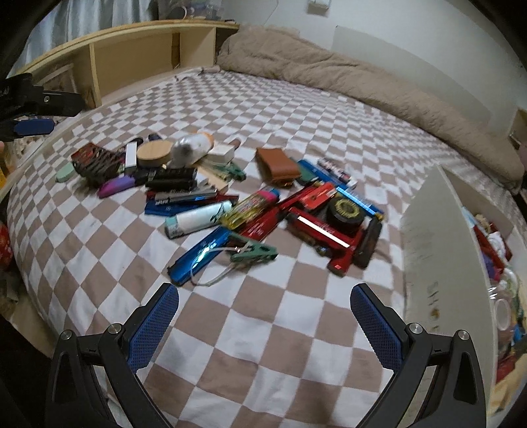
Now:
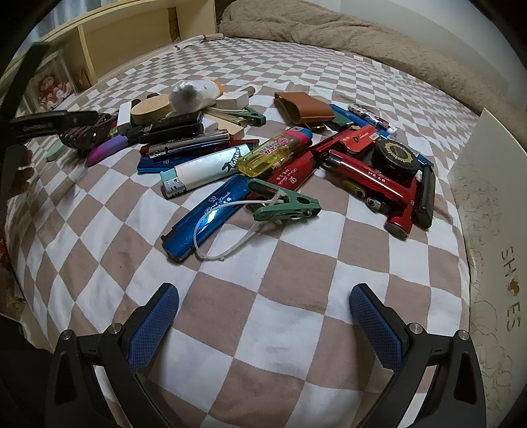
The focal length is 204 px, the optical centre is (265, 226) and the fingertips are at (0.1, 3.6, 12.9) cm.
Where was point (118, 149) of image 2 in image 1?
[126, 187]
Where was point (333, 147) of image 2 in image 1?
[294, 205]
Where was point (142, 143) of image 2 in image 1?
[147, 186]
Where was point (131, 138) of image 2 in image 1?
[138, 181]
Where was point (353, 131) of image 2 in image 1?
[314, 188]
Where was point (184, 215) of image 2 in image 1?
[183, 254]
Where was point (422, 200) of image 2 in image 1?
[361, 246]
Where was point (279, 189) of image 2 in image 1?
[248, 240]
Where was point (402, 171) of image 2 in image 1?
[347, 224]
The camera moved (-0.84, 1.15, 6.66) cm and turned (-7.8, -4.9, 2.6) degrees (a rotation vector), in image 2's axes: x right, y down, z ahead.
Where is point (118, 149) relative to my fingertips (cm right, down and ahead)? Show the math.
Same point in image 1: (126, 187)
Lens distortion: too large to triangulate
Depth ≈ 18.4 cm
Right of the camera ≈ -17.7 cm
Down from the camera ≈ -9.3 cm
Offset = (right, down, depth) - fingertips = (-17.7, -9.3, 18.4) - (0.1, 3.6, 12.9) = (-17.8, -12.9, 5.5) cm
Between the fingers? no
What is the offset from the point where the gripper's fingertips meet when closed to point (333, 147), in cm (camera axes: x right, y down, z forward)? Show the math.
Same point in image 1: (294, 205)
Lens distortion: too large to triangulate
Depth ≈ 17.5 cm
Right of the camera ≈ 6.5 cm
Down from the camera ≈ -7.5 cm
Offset = (right, down, depth) - fingertips = (6.5, -7.5, 17.5) - (0.1, 3.6, 12.9) = (6.4, -11.1, 4.6) cm
Between the fingers? no
